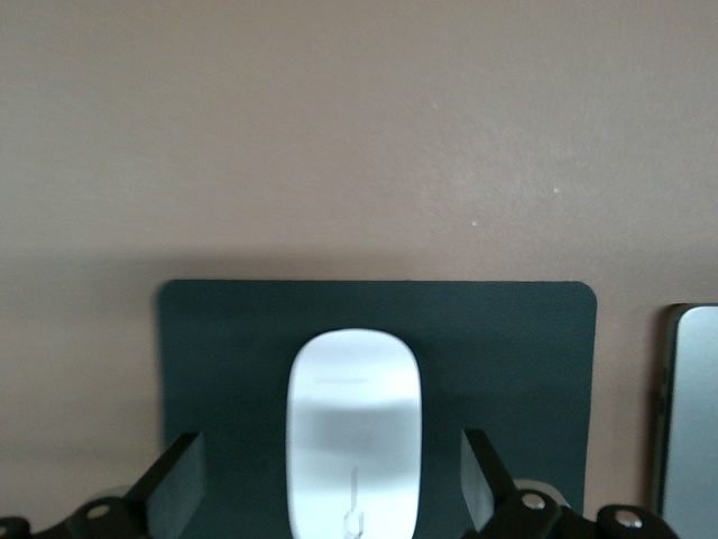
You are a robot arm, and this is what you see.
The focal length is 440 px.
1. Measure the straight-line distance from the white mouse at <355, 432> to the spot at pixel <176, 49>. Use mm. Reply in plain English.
I get 188mm.
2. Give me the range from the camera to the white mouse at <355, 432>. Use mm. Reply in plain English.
Maybe 196mm.
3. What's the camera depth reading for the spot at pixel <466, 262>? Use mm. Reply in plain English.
Around 203mm.
